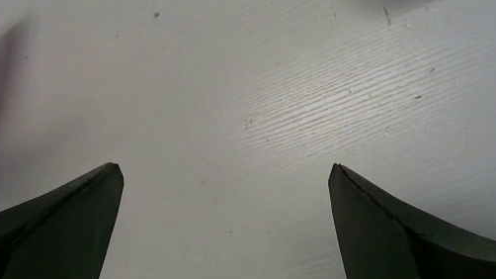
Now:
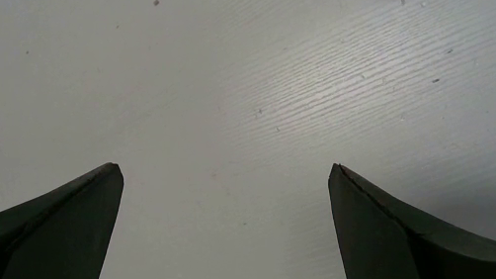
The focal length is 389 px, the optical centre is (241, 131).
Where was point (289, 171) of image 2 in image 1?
[277, 181]
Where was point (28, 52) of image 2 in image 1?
[26, 58]
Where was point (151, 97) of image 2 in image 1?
[145, 105]
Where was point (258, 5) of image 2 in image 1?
[253, 21]
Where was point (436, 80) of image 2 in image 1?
[418, 97]
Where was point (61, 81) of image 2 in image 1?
[58, 87]
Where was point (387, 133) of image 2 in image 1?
[372, 145]
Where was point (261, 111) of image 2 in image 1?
[252, 121]
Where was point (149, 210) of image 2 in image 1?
[136, 216]
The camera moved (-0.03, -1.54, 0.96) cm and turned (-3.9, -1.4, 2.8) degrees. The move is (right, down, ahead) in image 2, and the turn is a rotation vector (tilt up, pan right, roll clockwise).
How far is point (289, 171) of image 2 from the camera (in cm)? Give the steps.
In image 1: (277, 181)
Lens distortion: small
With the camera's turn undone = (277, 181) rotated by (3.9, 1.4, -2.8) degrees = (288, 152)
Disparity in y = 152 - 171 = -19 px
Pixels from centre = 152 - 131 = 21 px
Depth = (focal length · move down - pixels from centre · move ahead) / disparity = (389 · (-1.54) - 21 · 0.96) / (-19) = (-599.06 - 20.16) / (-19) = -619.22 / (-19) = 32.6 cm
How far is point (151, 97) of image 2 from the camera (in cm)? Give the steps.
In image 1: (145, 105)
Lens distortion: small
With the camera's turn undone = (145, 105) rotated by (3.9, 1.4, -2.8) degrees = (153, 83)
Disparity in y = 83 - 97 = -14 px
Pixels from centre = 83 - 131 = -48 px
Depth = (focal length · move down - pixels from centre · move ahead) / disparity = (389 · (-1.54) - (-48) · 0.96) / (-14) = (-599.06 - (-46.08)) / (-14) = -552.98 / (-14) = 39.5 cm
